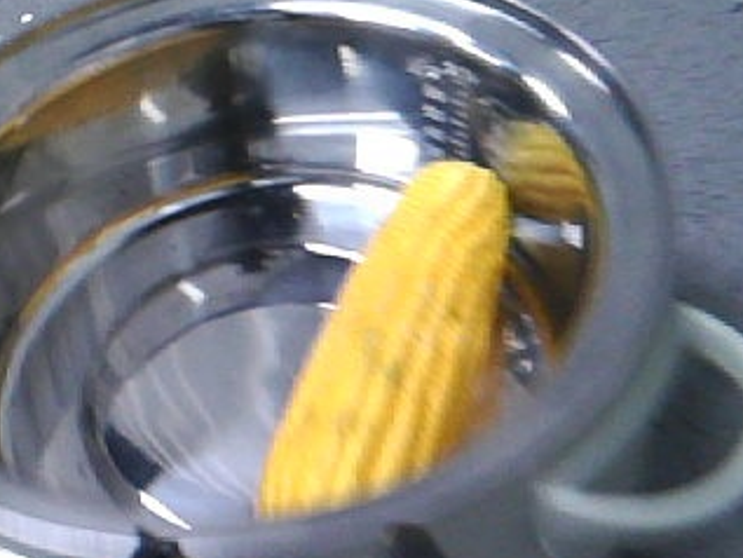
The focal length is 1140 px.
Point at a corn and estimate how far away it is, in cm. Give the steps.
Location: (399, 366)
Endpoints: (328, 320), (480, 394)
Apparent span = √((480 − 328)² + (394 − 320)²) = 169 px
Physical span ≈ 5.0 cm
Distance from the camera = focal length × physical span ÷ apparent span = 1140 × 5.0 ÷ 169 = 33.7 cm
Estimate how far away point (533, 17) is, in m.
0.35
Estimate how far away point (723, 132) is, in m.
0.51
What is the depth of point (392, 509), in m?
0.25
